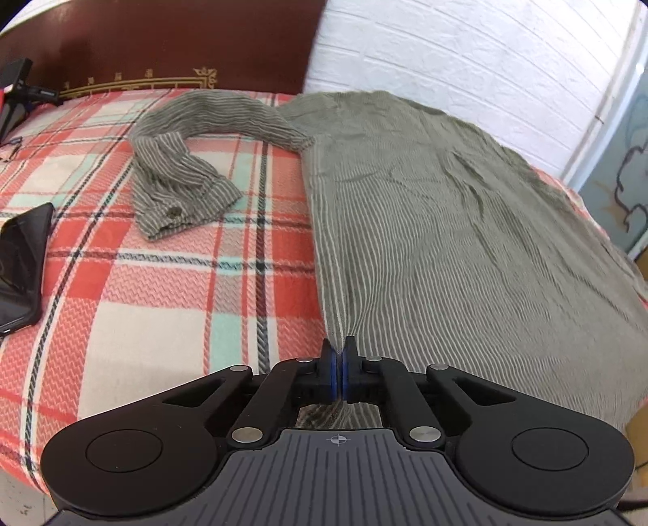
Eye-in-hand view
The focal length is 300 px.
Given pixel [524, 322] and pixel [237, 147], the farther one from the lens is pixel [237, 147].
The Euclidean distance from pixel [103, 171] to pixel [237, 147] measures 6.3 in.
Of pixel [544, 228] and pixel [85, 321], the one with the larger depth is pixel [544, 228].
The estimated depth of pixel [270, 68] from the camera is 18.1 in.
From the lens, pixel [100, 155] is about 10.2 in away.
